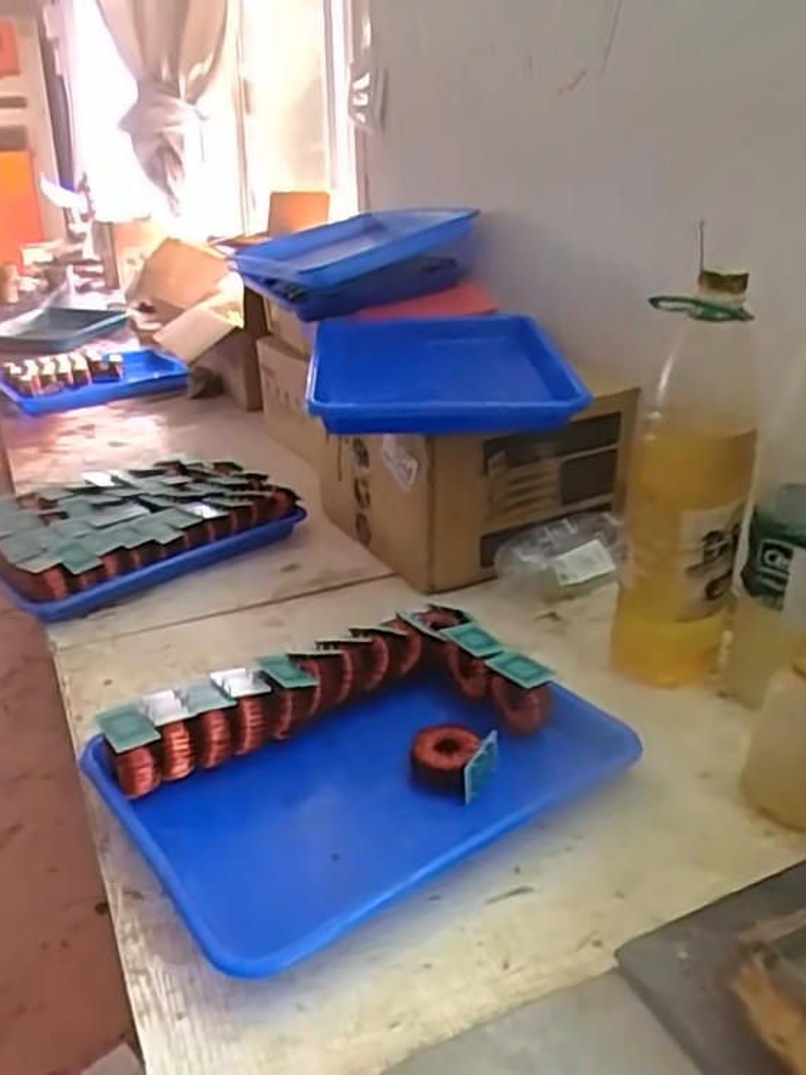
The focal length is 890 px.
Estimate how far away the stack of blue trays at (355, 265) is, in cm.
122.2
